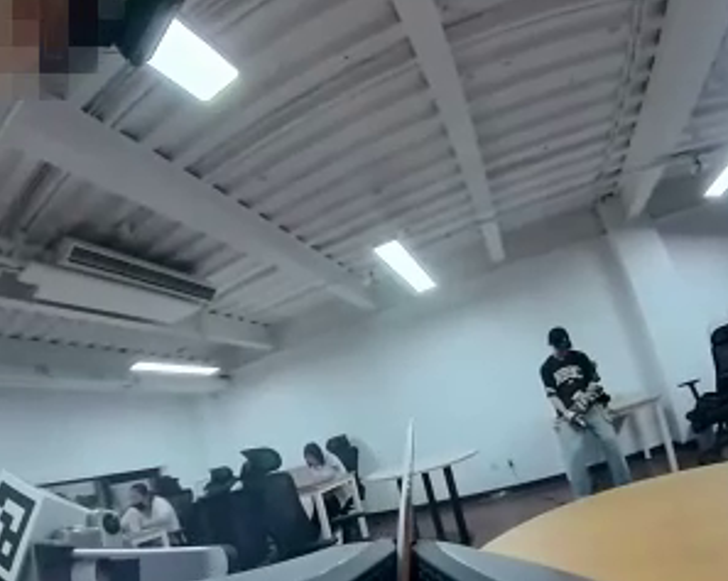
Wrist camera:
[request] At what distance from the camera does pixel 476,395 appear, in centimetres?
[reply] 407.7cm
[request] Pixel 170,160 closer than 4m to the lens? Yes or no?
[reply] yes
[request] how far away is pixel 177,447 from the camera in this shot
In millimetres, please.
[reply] 5375mm
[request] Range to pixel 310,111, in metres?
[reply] 2.286m
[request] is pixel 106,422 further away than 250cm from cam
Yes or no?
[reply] yes
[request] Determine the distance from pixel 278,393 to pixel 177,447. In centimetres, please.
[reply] 202.3cm
